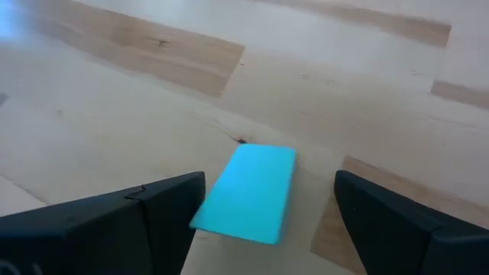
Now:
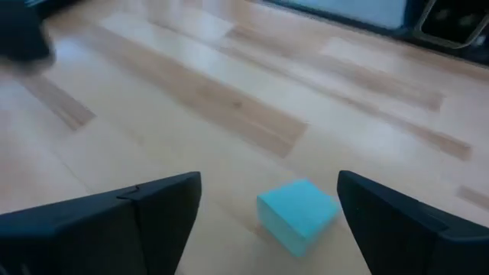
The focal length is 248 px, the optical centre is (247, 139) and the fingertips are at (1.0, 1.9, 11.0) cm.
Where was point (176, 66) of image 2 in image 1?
[85, 9]
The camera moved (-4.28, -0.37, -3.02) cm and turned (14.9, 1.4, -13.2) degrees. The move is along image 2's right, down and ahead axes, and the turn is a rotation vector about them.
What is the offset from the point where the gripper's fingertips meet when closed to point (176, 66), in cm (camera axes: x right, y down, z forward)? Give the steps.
In image 1: (85, 9)
Lens distortion: small
Without the rotation = (85, 9) rotated by (-14.9, -1.4, 13.2) degrees = (118, 51)
Parallax in x = 118 - 176 = -58 px
Pixels from centre = 118 - 247 = -129 px
Depth = (focal length * move right - pixels from centre * move ahead) / parallax = (248 * (-4.28) - (-129) * (-3.02)) / (-58) = (-1061.44 - 389.58) / (-58) = -1451.02 / (-58) = 25.0 cm
Right of the camera = (x - centre x) * depth / focal length = (176 - 247) * 25.0 / 248 = -7.2 cm
Down from the camera = (y - centre y) * depth / focal length = (66 - 139) * 25.0 / 248 = -7.4 cm
From the fingertips = (right, down, depth) - fingertips = (-7.2, -7.4, 25.0) - (1.0, 1.9, 11.0) = (-8.2, -9.3, 14.0) cm
Is that point where the fingertips would close? no
